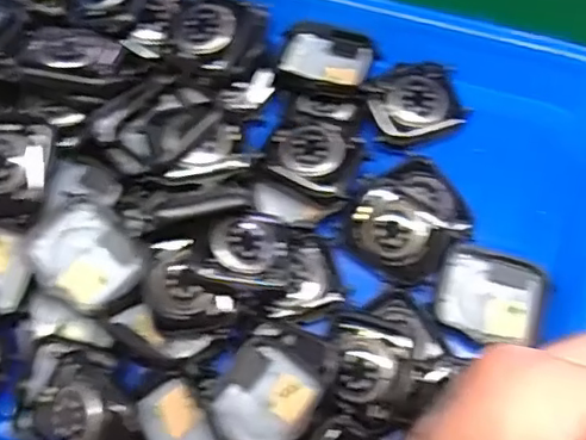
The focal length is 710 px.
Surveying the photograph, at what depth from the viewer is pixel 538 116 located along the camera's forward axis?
31.7 centimetres

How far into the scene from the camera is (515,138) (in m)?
0.320

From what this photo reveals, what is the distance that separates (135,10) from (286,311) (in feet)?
0.500

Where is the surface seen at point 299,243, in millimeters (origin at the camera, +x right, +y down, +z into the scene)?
(3, 10, 302)

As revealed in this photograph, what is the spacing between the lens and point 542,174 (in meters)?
0.315

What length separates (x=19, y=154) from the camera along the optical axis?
0.968ft

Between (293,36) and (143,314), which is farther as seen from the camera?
(293,36)

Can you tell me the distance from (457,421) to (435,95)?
176 mm

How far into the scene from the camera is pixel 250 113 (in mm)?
334

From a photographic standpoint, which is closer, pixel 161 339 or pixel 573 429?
pixel 573 429

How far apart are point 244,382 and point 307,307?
0.130 ft

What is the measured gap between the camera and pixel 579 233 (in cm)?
29.5

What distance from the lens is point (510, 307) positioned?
11.75 inches

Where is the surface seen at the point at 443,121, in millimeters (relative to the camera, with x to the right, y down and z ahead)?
(69, -45, 320)

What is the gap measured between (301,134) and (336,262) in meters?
0.058

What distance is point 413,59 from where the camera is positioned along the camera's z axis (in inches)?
13.00

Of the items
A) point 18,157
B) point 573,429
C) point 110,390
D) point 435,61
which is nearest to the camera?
point 573,429

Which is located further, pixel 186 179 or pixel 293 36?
pixel 293 36

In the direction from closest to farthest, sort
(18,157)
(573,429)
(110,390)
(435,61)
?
(573,429) → (110,390) → (18,157) → (435,61)

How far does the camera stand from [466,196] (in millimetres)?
324

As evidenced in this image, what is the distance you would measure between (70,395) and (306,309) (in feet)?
0.316

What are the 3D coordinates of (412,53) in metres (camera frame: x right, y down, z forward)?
(0.057, -0.079, 0.331)

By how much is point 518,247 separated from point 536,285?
21 millimetres
